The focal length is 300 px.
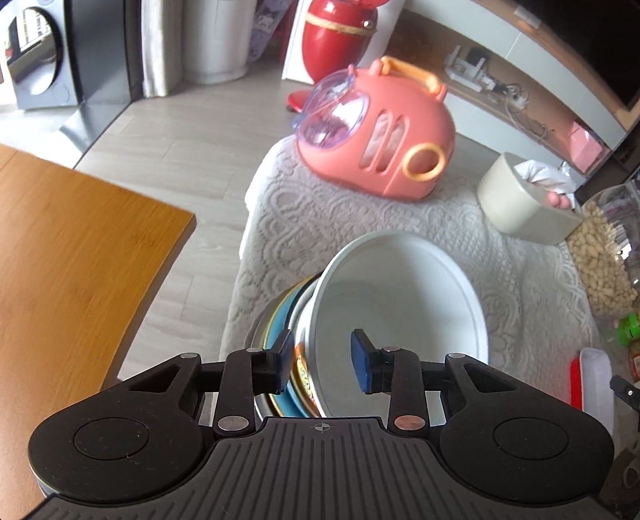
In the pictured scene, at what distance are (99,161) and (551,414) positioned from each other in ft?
3.908

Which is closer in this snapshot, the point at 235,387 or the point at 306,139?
the point at 235,387

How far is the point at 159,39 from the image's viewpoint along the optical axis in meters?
0.768

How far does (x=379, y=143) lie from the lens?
1.025ft

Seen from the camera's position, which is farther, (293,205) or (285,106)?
(285,106)

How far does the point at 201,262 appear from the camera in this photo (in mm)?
697

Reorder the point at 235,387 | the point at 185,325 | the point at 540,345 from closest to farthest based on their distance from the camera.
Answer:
the point at 235,387 < the point at 540,345 < the point at 185,325

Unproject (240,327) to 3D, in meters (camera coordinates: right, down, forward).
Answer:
(-0.073, 0.057, 0.264)

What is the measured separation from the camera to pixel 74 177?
0.181 metres

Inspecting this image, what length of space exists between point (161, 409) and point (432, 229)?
38.9 cm

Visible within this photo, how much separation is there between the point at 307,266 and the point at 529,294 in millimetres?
342

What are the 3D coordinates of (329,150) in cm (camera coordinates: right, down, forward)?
(1.0, -13.4, 33.3)

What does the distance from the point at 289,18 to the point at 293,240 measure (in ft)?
4.742

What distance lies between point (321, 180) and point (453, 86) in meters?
1.323

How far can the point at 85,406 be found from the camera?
2.11 inches

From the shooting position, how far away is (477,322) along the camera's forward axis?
18.4 centimetres

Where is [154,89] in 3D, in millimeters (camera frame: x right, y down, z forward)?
(-706, -747, 967)

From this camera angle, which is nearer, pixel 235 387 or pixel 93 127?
pixel 235 387

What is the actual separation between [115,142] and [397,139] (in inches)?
41.40

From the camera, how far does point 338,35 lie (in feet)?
2.503

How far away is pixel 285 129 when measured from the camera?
1.035 metres

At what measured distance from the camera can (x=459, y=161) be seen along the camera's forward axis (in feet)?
4.160

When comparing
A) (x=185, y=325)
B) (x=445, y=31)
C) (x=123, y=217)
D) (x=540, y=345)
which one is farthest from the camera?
(x=445, y=31)
